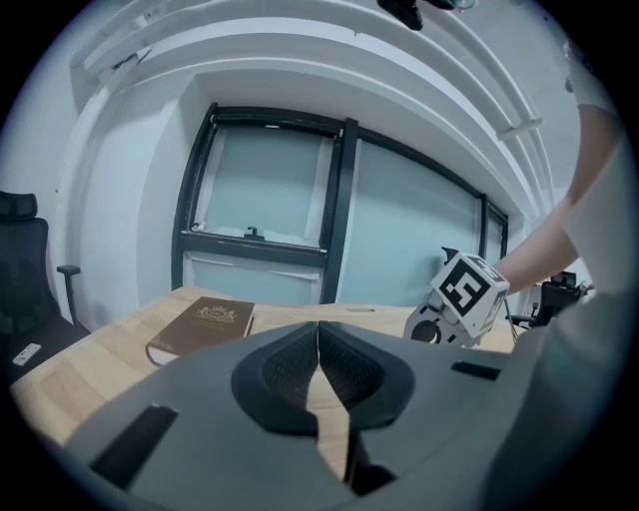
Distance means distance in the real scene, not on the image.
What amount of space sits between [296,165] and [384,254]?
83.1cm

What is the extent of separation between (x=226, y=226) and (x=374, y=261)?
979 millimetres

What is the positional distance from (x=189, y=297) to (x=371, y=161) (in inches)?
48.75

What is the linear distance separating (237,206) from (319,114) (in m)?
0.787

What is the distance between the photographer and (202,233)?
72.5 centimetres

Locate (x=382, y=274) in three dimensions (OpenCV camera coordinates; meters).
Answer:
(0.455, 0.156, 1.017)

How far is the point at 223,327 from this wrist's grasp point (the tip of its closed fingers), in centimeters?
25.0

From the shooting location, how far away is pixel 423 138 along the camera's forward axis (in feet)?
2.483

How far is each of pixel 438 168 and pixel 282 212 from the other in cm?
133.0

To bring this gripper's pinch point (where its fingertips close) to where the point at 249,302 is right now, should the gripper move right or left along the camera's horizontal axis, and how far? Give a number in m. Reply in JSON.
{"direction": "left", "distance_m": 0.194}

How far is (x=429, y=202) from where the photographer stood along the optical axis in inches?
40.89

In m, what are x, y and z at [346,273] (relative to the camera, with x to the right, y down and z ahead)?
(0.183, 0.136, 0.964)

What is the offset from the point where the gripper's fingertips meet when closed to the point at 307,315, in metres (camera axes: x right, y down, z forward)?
(-0.045, 0.143, 0.338)

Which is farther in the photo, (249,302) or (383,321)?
(383,321)

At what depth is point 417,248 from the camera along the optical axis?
105.3 cm

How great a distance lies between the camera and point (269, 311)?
42.7 cm

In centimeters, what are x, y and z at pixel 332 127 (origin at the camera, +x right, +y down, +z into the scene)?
(8.8, -78.8, 77.7)

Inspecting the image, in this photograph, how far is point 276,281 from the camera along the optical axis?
2.814 ft

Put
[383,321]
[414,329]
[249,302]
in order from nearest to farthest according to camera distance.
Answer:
[414,329]
[249,302]
[383,321]

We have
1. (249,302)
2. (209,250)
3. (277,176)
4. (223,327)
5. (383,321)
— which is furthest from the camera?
(277,176)

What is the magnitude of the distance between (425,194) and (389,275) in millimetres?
736

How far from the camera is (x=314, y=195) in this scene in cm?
88.2

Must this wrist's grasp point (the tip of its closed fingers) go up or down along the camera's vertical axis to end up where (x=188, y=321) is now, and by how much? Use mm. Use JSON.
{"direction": "down", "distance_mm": 81}

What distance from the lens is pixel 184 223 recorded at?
67.1 centimetres

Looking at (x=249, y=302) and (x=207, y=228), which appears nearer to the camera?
(x=249, y=302)

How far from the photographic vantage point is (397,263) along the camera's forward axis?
1.032 meters

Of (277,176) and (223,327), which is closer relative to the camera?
(223,327)
